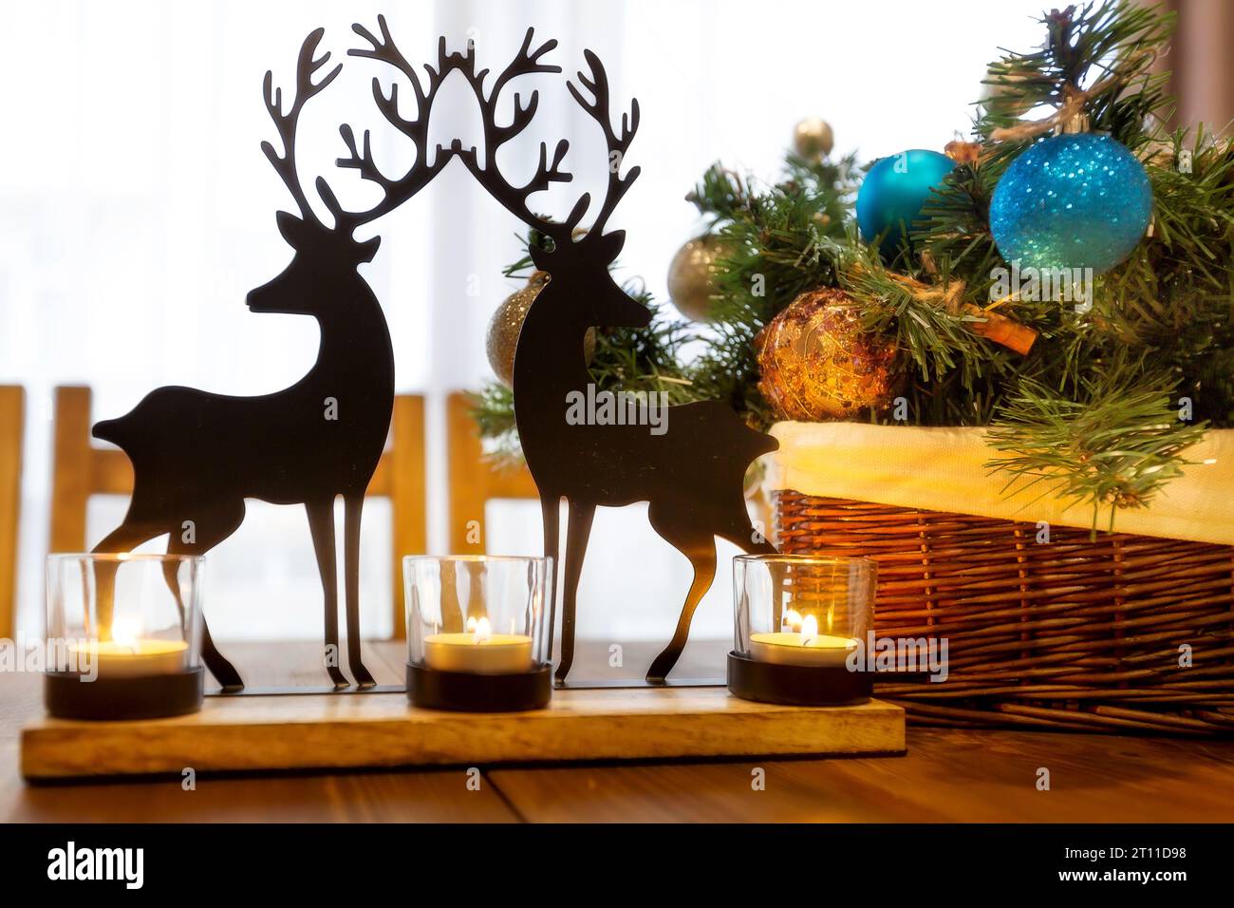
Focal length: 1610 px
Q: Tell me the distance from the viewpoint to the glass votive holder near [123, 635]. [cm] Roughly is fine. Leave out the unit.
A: 52
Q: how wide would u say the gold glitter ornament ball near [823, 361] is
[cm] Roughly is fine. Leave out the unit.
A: 6
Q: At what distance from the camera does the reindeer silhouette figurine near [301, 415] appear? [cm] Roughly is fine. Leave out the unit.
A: 58
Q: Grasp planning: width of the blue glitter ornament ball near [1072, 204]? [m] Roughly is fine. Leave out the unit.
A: 0.06
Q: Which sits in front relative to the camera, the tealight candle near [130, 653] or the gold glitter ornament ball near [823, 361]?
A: tealight candle
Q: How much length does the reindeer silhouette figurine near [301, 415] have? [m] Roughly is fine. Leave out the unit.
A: 0.24
